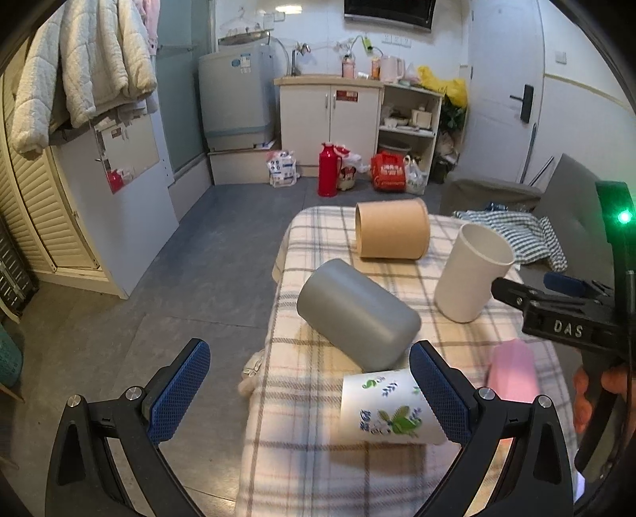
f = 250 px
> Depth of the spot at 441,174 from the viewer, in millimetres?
1819 millimetres.
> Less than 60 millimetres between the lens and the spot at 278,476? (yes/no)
No.
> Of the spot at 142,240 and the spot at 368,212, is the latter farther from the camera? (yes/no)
No.
